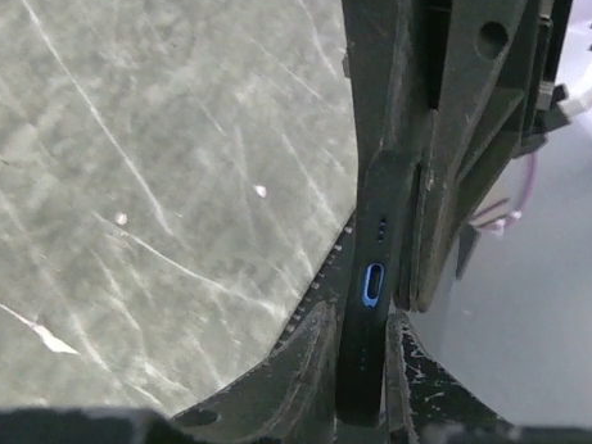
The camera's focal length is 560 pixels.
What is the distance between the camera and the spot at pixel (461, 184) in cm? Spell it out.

Eighteen centimetres

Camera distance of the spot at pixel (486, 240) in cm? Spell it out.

Fifty-five centimetres

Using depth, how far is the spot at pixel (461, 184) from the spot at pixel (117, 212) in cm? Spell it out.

Twenty-seven centimetres

